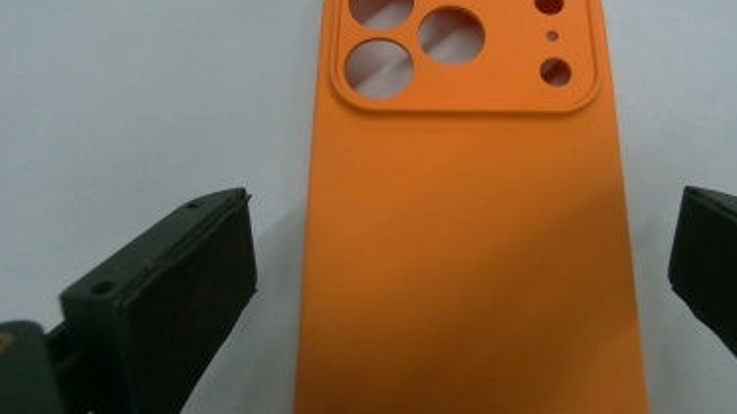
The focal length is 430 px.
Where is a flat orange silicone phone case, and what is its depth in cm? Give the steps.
Location: (472, 226)
Edges: (310, 188), (623, 188)
Span in pixels = 623 - 310 = 313 px
True span ≈ 7.3 cm
Depth = focal length · true span / span in pixels = 430 · 7.3 / 313 = 10.0 cm
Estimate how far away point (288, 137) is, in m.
0.114
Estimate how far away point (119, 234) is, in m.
0.107
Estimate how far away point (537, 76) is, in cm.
10.5
